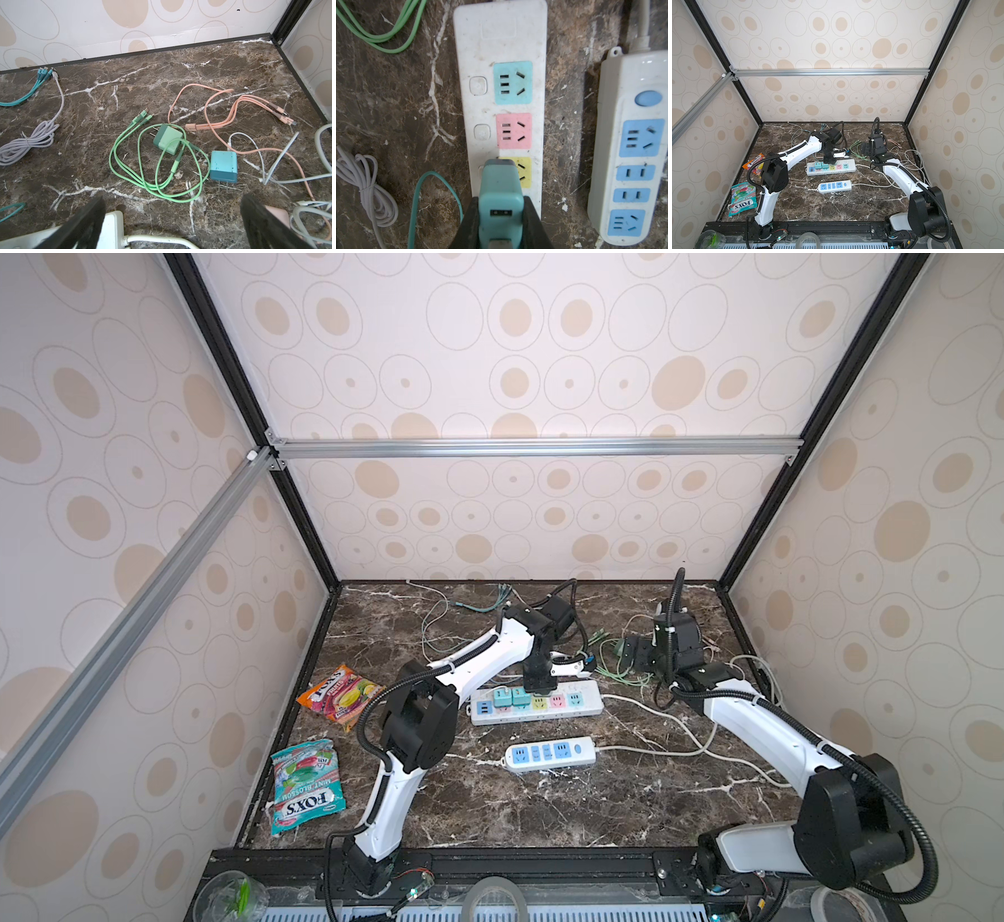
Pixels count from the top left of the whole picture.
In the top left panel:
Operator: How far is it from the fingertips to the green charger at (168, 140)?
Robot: It measures 0.162 meters.
